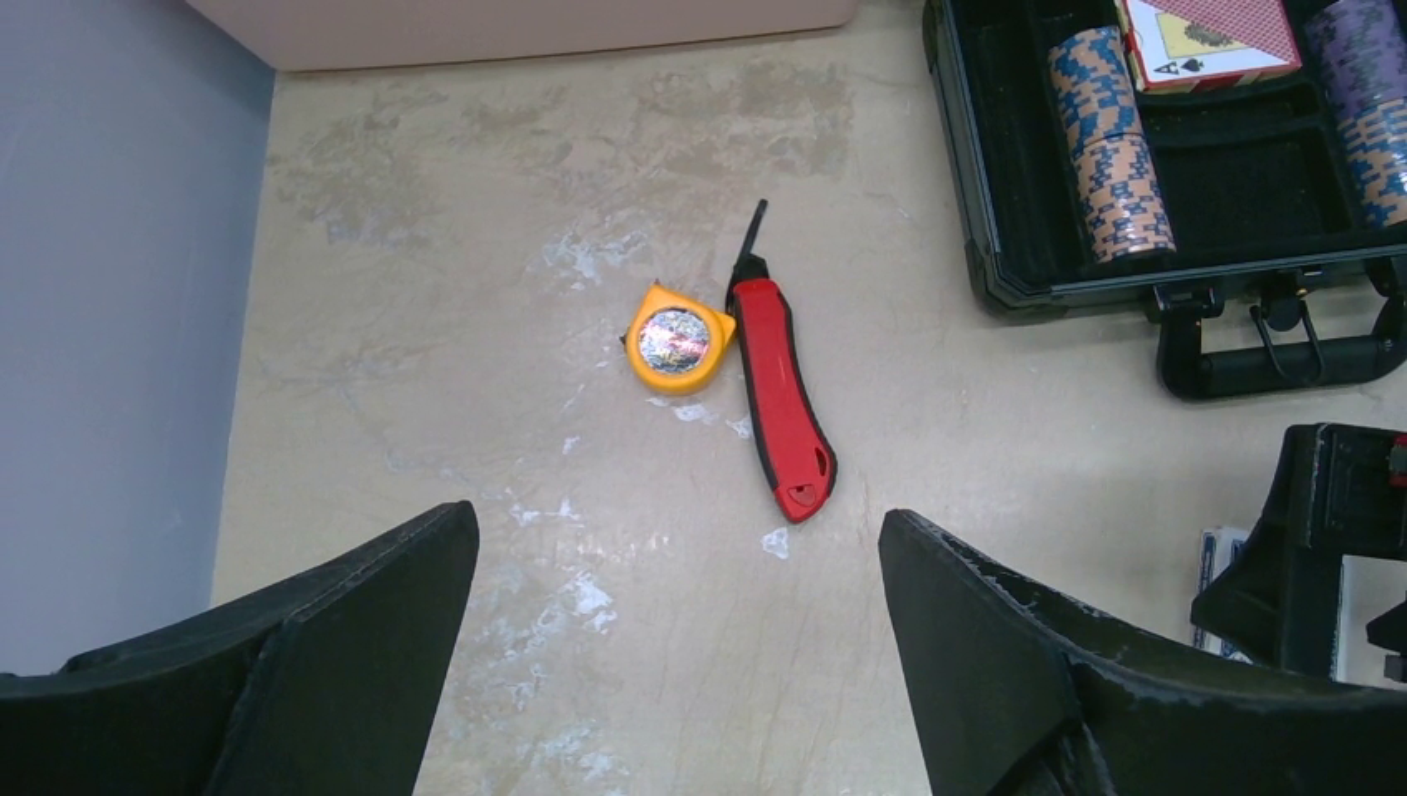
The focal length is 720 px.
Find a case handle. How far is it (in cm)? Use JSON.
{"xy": [1276, 349], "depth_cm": 38.7}
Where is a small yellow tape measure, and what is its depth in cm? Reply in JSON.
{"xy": [676, 340], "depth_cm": 41.3}
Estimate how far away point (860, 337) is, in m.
0.427
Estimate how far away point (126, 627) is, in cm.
40.4
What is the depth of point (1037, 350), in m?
0.418
